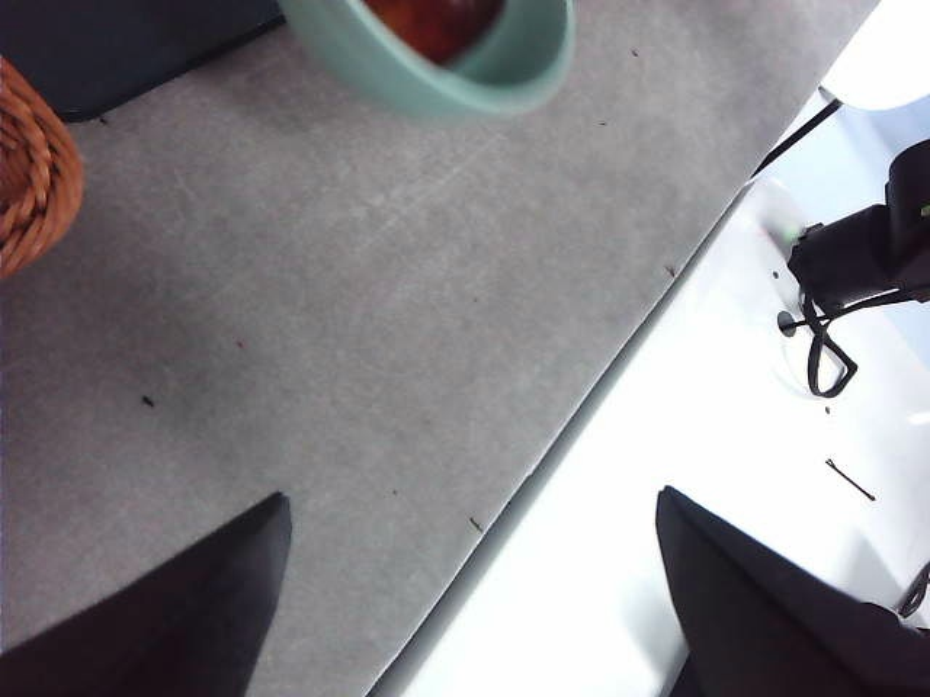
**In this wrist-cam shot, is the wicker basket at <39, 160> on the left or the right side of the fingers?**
Confirmed: left.

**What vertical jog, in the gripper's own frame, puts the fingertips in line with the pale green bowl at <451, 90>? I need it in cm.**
The gripper's vertical error to the pale green bowl at <451, 90>, expressed in its own frame, is 7.5 cm up.

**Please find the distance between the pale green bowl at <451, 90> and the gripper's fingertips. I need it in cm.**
The fingertips are 16.6 cm from the pale green bowl at <451, 90>.

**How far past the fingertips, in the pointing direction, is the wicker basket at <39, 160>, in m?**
Around 0.113 m forward.

